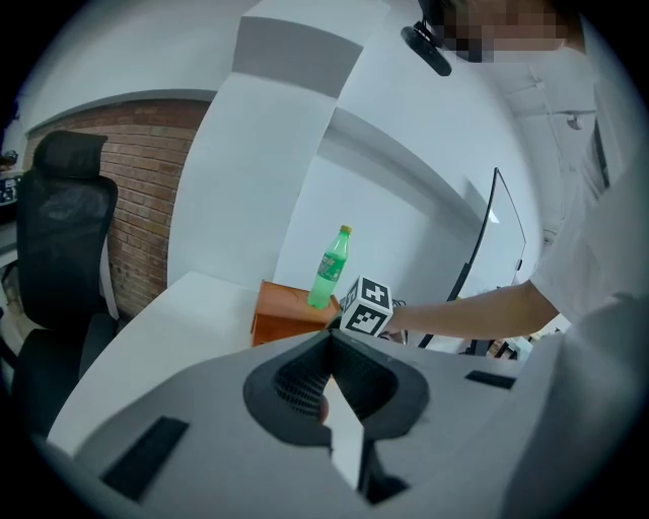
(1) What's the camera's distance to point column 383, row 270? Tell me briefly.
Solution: Estimated at 83.8 cm.
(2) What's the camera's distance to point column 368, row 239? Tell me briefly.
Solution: Estimated at 75.9 cm.
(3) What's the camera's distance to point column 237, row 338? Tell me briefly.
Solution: Estimated at 29.3 cm.
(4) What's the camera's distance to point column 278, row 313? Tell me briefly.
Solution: Estimated at 33.7 cm.
